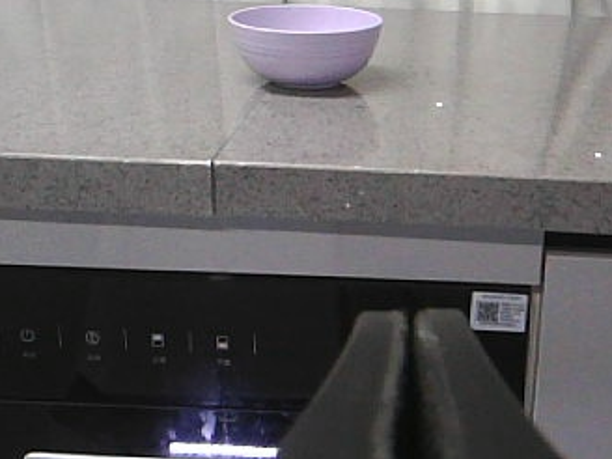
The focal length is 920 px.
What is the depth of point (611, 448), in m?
0.69
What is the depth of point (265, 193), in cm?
62.4
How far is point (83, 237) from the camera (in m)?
0.65
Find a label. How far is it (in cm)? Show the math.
Pixel: (499, 312)
Edges: (471, 311), (527, 311)
Apparent span = 527 - 471 = 56 px
Physical span ≈ 4.0 cm
Distance from the camera = focal length · physical span / apparent span = 920 · 4.0 / 56 = 65.7 cm
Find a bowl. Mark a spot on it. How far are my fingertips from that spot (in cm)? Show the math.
Where the fingertips would meet: pixel (412, 379), depth ≈ 12.0 cm
Bowl: pixel (299, 45), depth ≈ 75.5 cm
Ahead = object depth - fingertip depth = 75.5 - 12.0 = 63.5 cm
Right of the fingertips ≈ -9.2 cm
Down from the fingertips ≈ -11.4 cm
Straight-line distance = √(ahead² + right² + down²) = √(63.5² + (-9.2)² + (-11.4)²) = 65.2 cm
